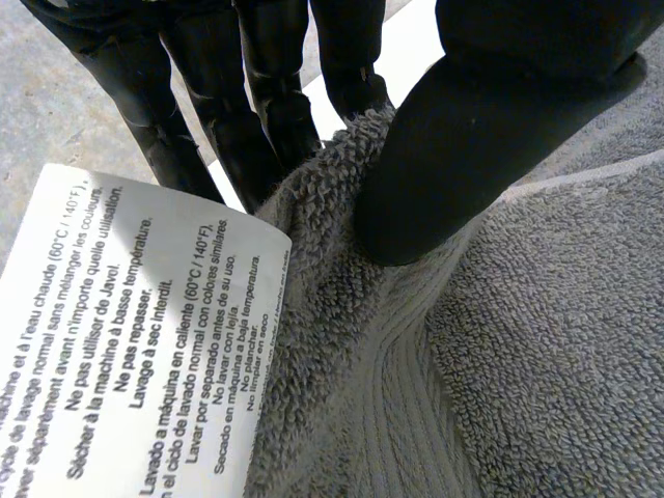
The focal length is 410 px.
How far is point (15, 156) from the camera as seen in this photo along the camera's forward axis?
52.5 centimetres

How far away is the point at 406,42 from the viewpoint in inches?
26.02

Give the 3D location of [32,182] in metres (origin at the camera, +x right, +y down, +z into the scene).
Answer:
(-0.404, -0.095, 0.542)

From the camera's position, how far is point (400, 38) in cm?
68.3

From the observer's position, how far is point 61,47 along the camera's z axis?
52.7cm

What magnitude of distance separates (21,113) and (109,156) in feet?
0.358

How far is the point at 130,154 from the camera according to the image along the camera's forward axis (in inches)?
23.61

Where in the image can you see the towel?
(540, 343)

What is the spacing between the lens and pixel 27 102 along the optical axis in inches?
20.46

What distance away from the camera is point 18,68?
508 mm

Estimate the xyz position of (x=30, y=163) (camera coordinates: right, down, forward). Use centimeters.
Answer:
(-40.2, -11.8, 53.6)

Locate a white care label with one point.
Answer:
[136,332]

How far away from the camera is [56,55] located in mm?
526
